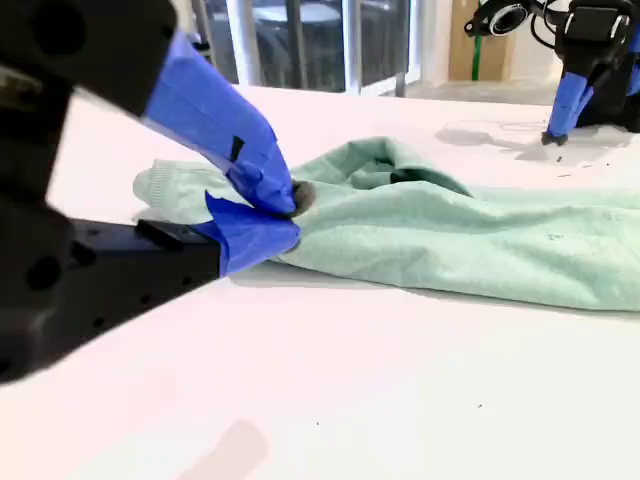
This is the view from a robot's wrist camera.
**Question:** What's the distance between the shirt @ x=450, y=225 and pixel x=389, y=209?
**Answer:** Approximately 0.8 inches.

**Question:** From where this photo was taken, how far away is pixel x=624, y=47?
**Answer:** It's about 7.6 inches away.

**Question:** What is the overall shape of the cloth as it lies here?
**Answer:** It is a long, low strip with a raised, rumpled fold near the middle.

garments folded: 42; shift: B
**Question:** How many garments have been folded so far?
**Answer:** 42 garments

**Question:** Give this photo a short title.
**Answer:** Robot gripper pinching green fabric

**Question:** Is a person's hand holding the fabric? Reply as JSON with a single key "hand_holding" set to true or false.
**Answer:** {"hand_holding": false}

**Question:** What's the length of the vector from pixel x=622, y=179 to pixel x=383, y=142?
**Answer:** About 3.9 inches.

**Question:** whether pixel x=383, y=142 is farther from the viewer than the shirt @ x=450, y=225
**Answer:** Yes

